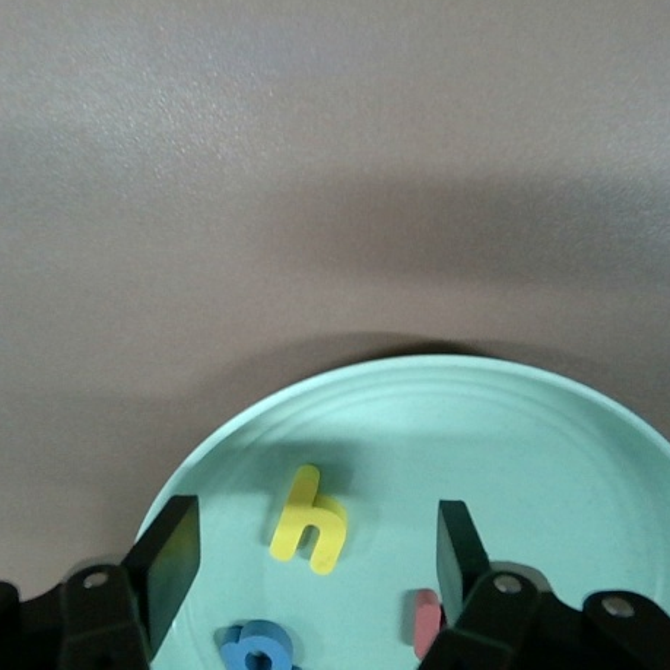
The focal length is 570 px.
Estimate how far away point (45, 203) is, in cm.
17.7
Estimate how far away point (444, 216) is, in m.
0.18
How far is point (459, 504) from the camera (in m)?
0.15
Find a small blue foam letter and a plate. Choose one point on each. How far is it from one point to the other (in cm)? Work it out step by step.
Small blue foam letter: pixel (259, 644), depth ≈ 20.5 cm
Plate: pixel (577, 494), depth ≈ 19.3 cm
Offset across the image ≈ 12.5 cm
Depth offset = 20.5 - 19.3 = 1.2 cm
Total distance = √(offset across the image² + depth offset²) = √(12.5² + 1.2²) = 12.6 cm
